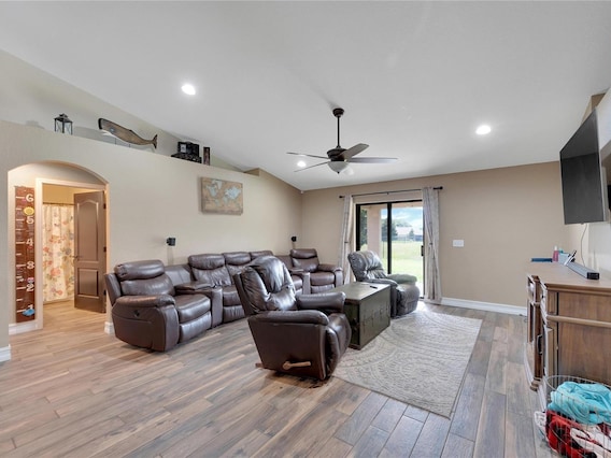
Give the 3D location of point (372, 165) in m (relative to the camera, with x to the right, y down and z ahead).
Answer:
(1.26, -1.19, 5.08)

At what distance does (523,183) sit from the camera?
178 inches

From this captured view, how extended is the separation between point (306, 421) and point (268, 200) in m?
4.98

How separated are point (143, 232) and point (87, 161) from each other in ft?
3.87

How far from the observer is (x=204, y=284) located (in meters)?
4.19

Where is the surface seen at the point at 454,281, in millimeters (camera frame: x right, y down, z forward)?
(2819, 986, 5116)

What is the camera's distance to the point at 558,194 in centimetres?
424

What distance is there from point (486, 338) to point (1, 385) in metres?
5.15

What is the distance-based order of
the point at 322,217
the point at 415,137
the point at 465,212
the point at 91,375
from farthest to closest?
the point at 322,217
the point at 465,212
the point at 415,137
the point at 91,375

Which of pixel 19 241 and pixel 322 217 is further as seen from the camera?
pixel 322 217

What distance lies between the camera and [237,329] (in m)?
3.95

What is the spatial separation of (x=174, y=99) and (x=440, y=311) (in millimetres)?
5325

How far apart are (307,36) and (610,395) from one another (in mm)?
3394

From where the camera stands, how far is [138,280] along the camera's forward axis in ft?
12.2

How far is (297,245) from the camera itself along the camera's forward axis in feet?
24.0

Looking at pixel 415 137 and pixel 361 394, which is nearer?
pixel 361 394

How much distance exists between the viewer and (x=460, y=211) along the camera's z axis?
200 inches

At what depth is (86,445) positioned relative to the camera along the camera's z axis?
5.82 ft

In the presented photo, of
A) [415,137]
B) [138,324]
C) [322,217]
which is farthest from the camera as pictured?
[322,217]

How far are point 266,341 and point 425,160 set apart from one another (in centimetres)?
399

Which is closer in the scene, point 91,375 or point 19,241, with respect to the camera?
point 91,375

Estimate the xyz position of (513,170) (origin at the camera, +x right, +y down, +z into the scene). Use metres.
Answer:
(3.55, -1.00, 4.60)

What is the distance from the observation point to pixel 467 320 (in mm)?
4137
